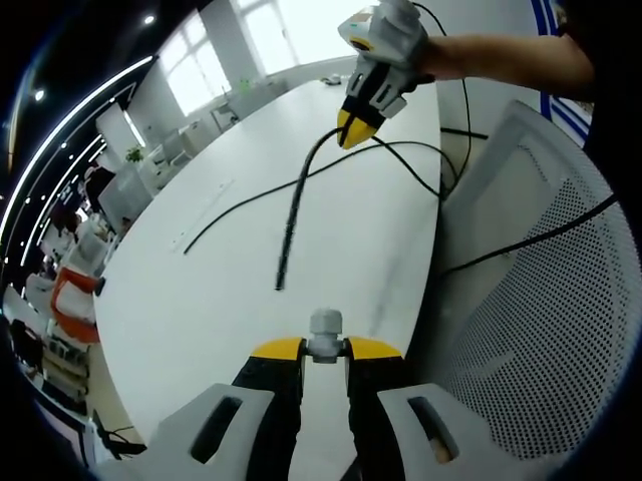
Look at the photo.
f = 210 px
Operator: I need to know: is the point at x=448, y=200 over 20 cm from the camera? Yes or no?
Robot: yes
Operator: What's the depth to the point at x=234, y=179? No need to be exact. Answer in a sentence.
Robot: The depth of the point at x=234, y=179 is 61 cm.
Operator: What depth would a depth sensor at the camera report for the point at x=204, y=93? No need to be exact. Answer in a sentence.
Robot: The scene depth at the point at x=204, y=93 is 243 cm.
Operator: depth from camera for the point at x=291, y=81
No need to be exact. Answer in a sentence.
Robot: Measured from the camera, the point at x=291, y=81 is 197 cm away.
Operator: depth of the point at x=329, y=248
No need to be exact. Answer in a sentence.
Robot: Looking through the camera, the point at x=329, y=248 is about 35 cm away.
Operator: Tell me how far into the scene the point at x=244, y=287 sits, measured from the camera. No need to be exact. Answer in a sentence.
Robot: The distance between the lens and the point at x=244, y=287 is 34 cm.
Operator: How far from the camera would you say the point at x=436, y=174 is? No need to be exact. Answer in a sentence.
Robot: The scene depth at the point at x=436, y=174 is 39 cm.
